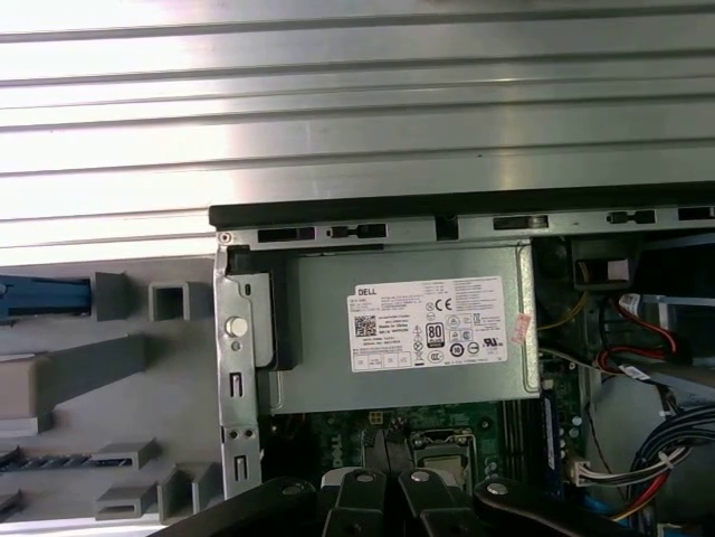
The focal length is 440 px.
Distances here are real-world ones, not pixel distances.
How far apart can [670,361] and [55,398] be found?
0.384 m

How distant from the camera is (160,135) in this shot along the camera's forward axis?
1.228 feet

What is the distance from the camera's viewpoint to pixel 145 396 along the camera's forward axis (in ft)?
1.187

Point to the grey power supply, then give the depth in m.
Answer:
(324, 376), 0.215 m

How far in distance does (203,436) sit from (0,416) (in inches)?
6.33

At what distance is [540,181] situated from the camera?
0.380 meters

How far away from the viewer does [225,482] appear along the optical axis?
0.199 meters

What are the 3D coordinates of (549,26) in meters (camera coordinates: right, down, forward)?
(0.168, -0.217, 0.384)

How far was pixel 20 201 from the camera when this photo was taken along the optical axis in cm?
37.1

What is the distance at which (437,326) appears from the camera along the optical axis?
0.713ft

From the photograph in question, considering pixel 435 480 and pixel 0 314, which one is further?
pixel 0 314

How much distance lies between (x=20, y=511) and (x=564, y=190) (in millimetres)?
463

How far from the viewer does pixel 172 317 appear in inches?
13.64

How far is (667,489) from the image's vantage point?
37.0 cm

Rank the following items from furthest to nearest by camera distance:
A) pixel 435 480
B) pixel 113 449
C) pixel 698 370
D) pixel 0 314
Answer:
pixel 113 449
pixel 698 370
pixel 0 314
pixel 435 480

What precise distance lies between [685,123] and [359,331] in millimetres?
368

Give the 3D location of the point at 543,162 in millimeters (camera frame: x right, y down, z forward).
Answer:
(161, -96, 381)
